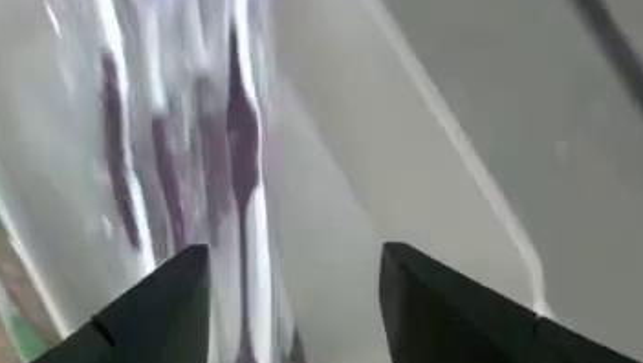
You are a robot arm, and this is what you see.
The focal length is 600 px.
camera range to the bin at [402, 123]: 211 millimetres
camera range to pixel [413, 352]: 93 millimetres
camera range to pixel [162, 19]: 179 millimetres
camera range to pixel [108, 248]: 225 millimetres
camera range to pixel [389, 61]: 201 millimetres
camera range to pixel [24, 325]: 210 millimetres
